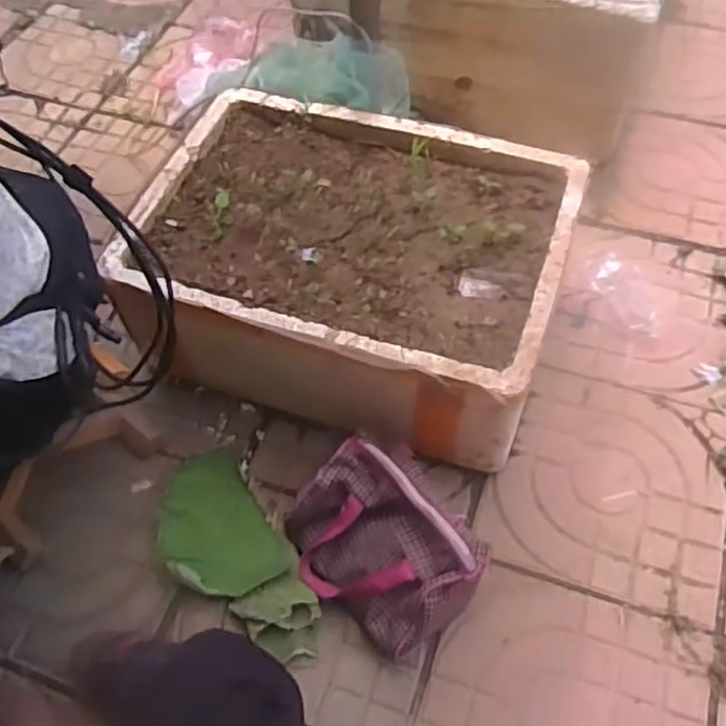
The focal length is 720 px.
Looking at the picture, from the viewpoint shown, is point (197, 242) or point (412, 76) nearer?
point (197, 242)

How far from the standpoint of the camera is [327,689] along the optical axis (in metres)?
0.808

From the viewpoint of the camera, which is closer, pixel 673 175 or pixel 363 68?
pixel 363 68

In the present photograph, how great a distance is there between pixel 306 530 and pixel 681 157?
0.927m

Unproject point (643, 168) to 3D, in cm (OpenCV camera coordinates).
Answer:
(48.7, -33.7, 124.5)

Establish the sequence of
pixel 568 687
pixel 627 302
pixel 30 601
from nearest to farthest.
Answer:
1. pixel 568 687
2. pixel 30 601
3. pixel 627 302

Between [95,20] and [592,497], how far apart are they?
1.438 meters

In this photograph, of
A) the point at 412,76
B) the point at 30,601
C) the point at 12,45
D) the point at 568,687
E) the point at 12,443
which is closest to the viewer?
the point at 12,443

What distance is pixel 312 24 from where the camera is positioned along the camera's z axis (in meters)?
1.242

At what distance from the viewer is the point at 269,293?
0.896m

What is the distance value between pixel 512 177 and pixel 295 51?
41.1cm

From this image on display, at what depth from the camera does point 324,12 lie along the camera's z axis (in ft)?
3.888

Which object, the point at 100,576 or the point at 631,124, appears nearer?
the point at 100,576

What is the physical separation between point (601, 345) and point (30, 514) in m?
0.811

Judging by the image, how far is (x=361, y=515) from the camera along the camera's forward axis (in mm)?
843

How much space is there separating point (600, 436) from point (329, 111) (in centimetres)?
59.7

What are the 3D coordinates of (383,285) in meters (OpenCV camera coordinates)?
(0.026, -0.097, 0.907)

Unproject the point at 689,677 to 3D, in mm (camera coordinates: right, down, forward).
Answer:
(362, 348, 794)

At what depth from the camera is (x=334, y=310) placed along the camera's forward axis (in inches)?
34.87

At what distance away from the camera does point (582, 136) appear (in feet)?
3.940

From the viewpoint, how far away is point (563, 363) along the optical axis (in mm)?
1033

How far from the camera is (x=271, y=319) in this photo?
2.786ft

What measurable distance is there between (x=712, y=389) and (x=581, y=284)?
0.766ft
